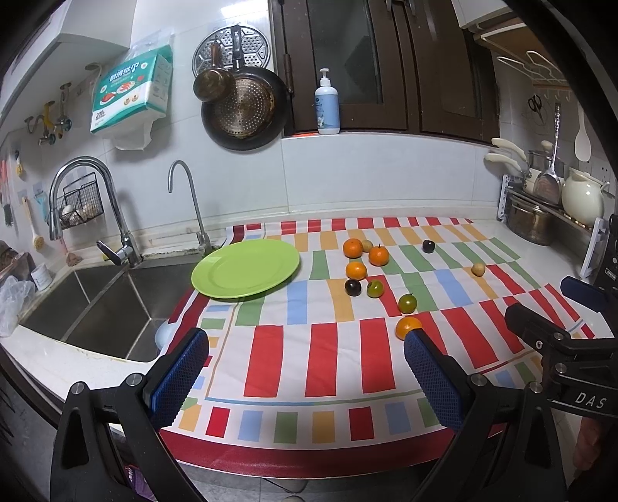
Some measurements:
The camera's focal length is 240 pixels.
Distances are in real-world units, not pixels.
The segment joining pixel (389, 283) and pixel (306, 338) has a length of 18 cm.
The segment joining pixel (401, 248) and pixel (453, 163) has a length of 35 cm.
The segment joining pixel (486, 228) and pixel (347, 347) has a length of 59 cm.
